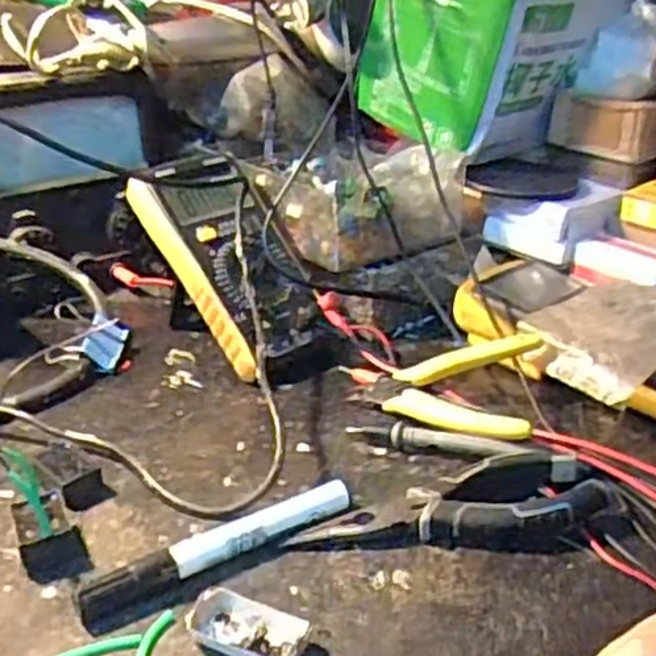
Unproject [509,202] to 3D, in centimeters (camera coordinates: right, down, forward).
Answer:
(13.9, -9.7, 63.6)

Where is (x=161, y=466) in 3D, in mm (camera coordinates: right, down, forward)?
(-94, 78, 475)

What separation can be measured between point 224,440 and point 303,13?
34.5 cm

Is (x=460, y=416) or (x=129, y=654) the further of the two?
(x=460, y=416)

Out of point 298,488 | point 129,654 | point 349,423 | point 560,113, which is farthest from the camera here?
point 560,113

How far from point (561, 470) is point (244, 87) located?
1.309 feet

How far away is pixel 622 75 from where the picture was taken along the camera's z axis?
2.037 feet

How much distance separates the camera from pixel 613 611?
372mm

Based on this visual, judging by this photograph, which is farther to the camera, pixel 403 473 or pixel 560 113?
pixel 560 113

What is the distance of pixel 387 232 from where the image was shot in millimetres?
609

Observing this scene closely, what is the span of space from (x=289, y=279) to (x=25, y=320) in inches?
8.53

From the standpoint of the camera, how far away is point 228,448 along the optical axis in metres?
0.494

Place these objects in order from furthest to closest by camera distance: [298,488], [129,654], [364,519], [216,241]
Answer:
[216,241], [298,488], [364,519], [129,654]

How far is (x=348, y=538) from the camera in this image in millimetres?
411

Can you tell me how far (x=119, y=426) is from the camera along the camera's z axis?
1.689 feet

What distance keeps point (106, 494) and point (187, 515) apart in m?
0.052

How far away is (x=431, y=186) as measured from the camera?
2.061 feet

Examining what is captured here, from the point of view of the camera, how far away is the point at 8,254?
2.068 feet

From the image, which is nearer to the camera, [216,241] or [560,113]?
[216,241]

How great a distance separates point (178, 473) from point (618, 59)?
442 mm

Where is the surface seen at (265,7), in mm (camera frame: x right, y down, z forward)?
(-52, -267, 683)

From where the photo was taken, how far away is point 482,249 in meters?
0.652

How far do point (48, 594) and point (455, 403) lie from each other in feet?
0.810
